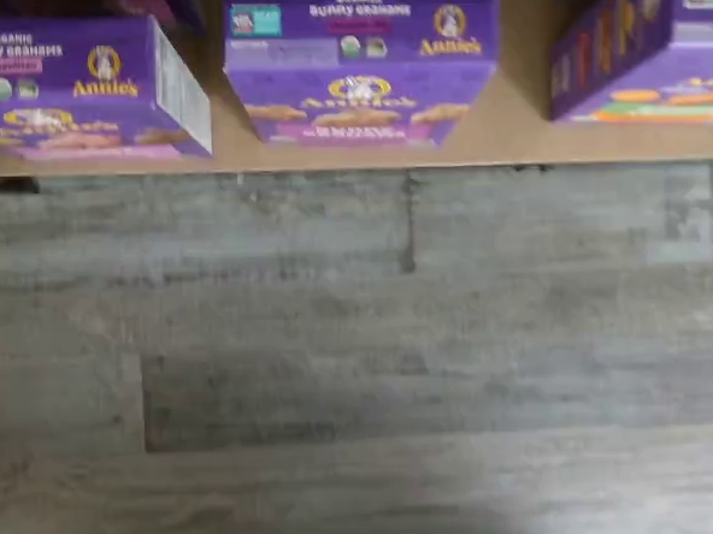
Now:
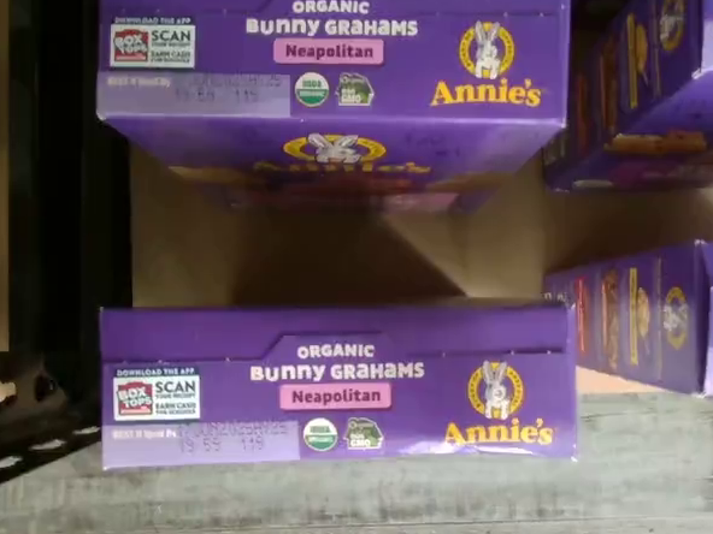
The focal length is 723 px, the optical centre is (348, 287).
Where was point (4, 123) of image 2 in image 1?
out of view
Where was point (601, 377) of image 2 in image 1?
[302, 157]
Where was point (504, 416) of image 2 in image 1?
[108, 79]
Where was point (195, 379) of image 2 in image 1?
out of view
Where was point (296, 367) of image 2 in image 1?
out of view
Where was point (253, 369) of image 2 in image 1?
out of view
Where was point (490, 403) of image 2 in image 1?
[100, 72]
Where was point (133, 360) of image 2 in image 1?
out of view
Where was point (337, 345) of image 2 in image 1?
[10, 37]
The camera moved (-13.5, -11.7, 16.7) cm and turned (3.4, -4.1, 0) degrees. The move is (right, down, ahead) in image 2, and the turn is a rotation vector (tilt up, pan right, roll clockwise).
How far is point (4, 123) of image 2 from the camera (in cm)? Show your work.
In image 1: out of view, so can't triangulate
Estimated depth ~ 41.5 cm
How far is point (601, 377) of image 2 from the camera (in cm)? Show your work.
In image 1: (302, 157)
Lens distortion: small
With the camera's turn undone = (302, 157) rotated by (-3.4, 4.1, 0) degrees = (354, 201)
Shift in x = 354 - 601 = -247 px
Pixels from centre = 354 - 348 = 6 px
Depth = (focal length * move right - pixels from centre * move ahead) / shift = (723 * (-13.5) - 6 * 16.7) / (-247) = (-9760.5 - 100.2) / (-247) = -9860.7 / (-247) = 39.9 cm
